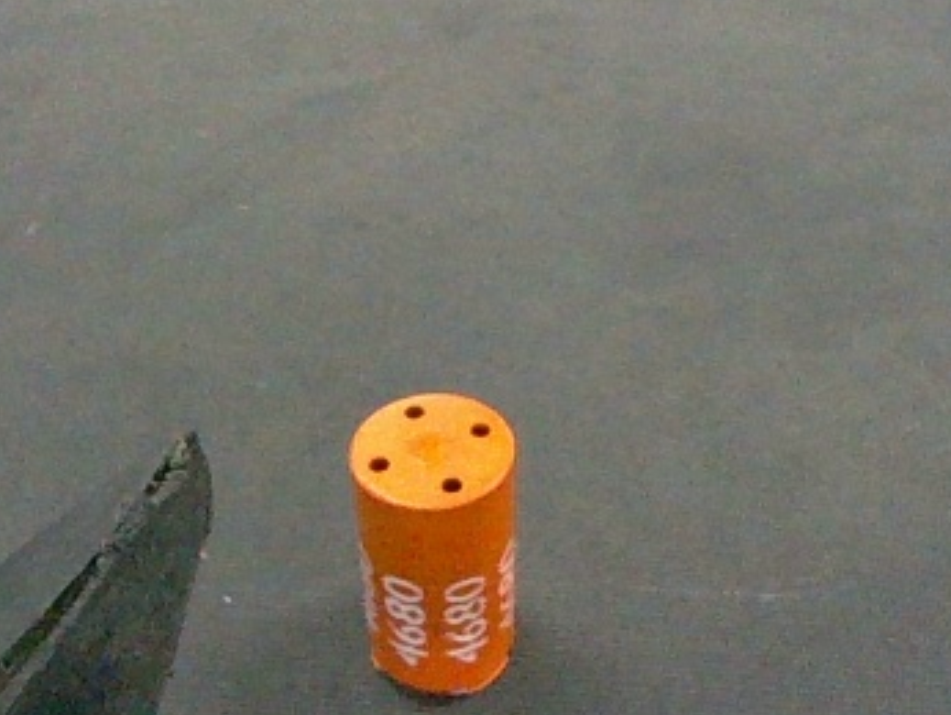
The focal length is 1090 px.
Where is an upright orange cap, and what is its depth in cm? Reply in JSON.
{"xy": [435, 540], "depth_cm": 28.9}
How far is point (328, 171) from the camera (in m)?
0.617
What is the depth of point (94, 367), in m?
0.459
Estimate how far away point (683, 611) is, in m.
0.354
